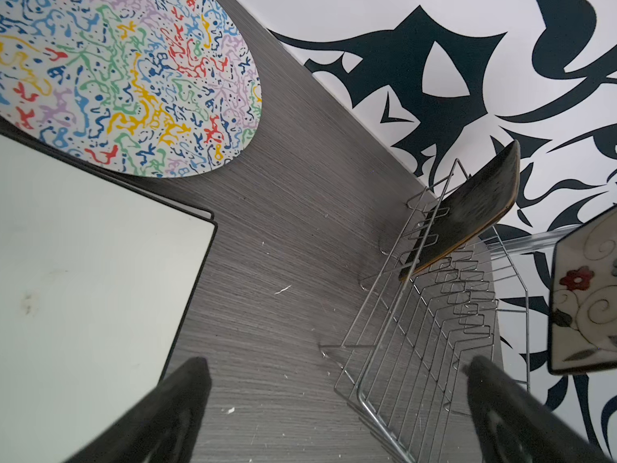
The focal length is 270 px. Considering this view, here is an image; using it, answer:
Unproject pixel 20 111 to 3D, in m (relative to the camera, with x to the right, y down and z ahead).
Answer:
(-0.208, -0.082, 0.216)

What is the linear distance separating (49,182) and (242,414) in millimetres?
235

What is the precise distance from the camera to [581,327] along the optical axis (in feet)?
0.92

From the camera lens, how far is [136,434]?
0.07 meters

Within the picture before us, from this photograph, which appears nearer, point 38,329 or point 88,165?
point 38,329

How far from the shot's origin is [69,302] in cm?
19.2

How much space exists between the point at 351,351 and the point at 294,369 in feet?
0.30

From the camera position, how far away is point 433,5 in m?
0.36

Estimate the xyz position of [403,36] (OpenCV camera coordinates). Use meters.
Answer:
(0.151, -0.289, 0.404)

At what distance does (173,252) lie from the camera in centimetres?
23.1

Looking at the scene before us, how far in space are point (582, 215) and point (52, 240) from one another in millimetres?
984

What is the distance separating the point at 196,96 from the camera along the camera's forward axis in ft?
1.00

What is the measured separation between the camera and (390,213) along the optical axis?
1.650ft

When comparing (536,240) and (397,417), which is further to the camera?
(536,240)

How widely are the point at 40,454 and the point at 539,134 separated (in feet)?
2.42

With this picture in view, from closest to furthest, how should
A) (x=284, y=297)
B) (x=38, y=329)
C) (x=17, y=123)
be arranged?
(x=38, y=329), (x=17, y=123), (x=284, y=297)

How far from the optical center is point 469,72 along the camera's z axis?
423mm

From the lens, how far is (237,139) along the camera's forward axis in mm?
321

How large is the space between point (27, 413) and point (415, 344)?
44.3cm

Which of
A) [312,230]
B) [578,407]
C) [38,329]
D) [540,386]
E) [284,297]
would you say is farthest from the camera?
[540,386]

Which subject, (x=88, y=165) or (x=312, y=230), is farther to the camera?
(x=312, y=230)

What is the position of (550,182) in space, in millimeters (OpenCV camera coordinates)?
(565, -106, 575)

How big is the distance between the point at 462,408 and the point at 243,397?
45.0 cm
